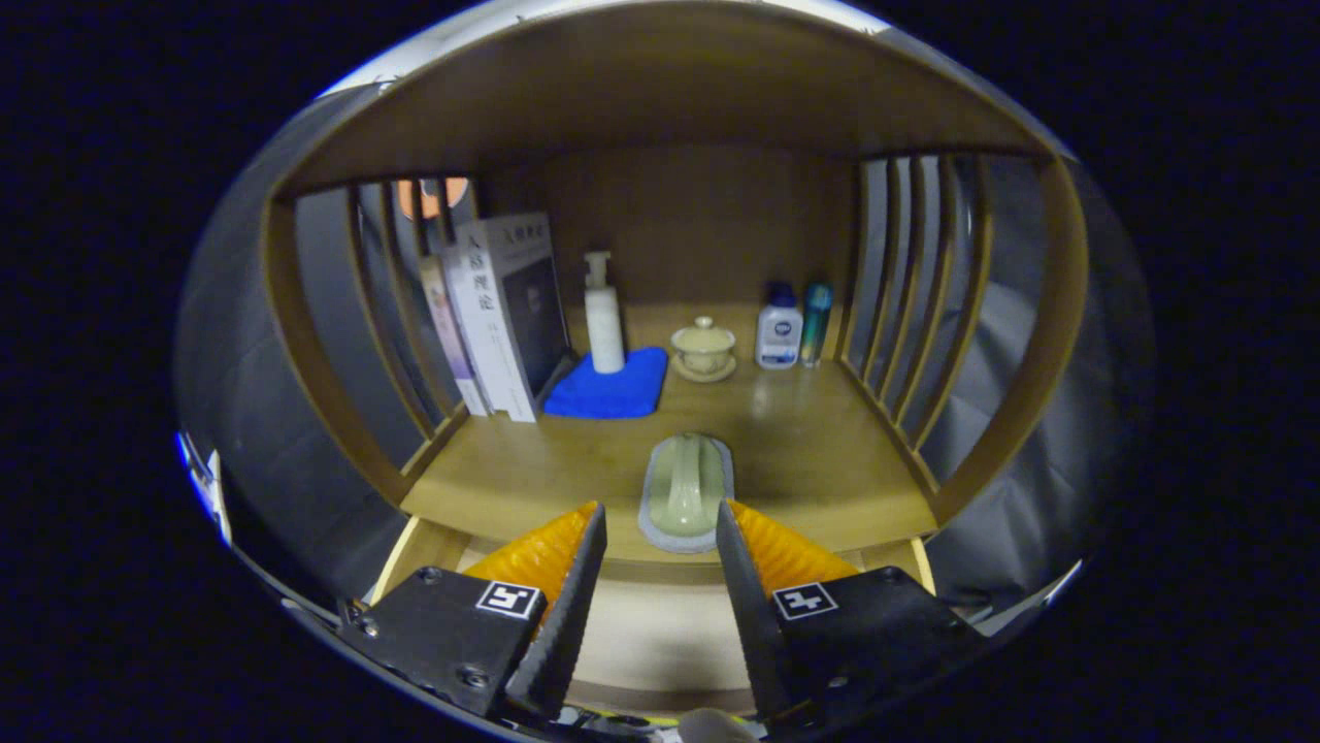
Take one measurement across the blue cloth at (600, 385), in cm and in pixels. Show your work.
Real size ~ 14.1 cm
Edges: (552, 389), (662, 381)
Size in pixels = sqrt((662 - 552)**2 + (389 - 381)**2) = 110 px
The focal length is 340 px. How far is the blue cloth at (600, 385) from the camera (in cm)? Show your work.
Distance from the camera = focal length * real size / size in pixels = 340 * 14.1 / 110 = 43.6 cm
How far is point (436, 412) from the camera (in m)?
0.356
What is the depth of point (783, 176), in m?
0.341
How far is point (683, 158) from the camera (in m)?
0.337
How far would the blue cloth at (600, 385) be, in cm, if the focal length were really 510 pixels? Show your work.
Distance from the camera = focal length * real size / size in pixels = 510 * 14.1 / 110 = 65.4 cm
